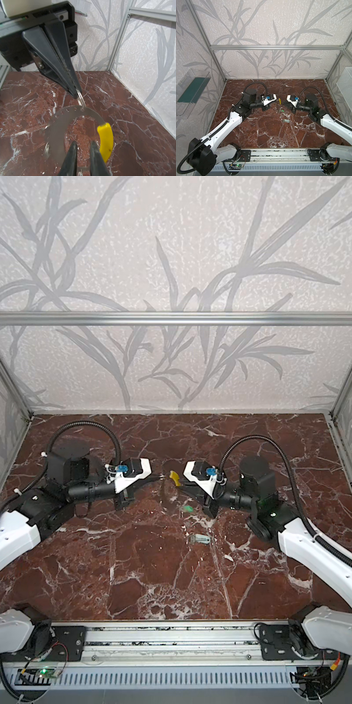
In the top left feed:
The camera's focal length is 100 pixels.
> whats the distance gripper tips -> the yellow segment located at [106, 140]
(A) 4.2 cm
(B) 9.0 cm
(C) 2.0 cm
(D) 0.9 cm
A
